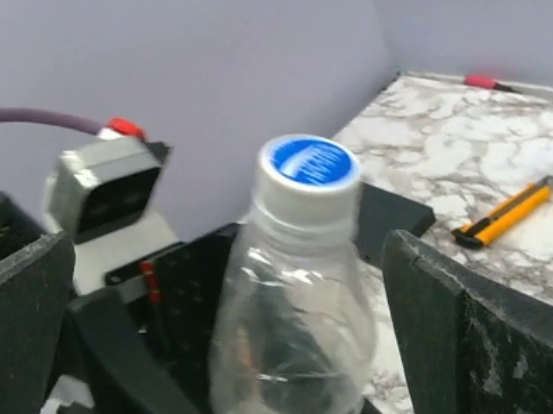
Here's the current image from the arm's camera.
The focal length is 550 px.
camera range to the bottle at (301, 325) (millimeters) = 178
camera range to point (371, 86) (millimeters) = 1036
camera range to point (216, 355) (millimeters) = 210
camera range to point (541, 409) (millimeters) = 72
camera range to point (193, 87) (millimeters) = 795
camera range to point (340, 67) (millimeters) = 972
